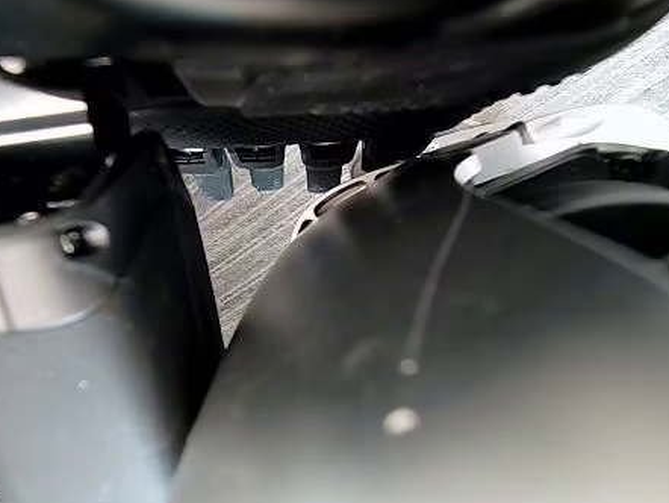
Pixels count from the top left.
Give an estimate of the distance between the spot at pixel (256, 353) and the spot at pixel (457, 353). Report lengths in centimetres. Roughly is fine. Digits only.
3
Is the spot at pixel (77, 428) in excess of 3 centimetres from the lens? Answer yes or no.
yes
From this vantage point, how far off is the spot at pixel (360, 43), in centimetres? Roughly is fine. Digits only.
5
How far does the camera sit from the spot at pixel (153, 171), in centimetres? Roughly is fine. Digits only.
6
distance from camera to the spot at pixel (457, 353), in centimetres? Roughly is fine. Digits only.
5
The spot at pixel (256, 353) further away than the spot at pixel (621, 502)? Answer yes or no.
yes
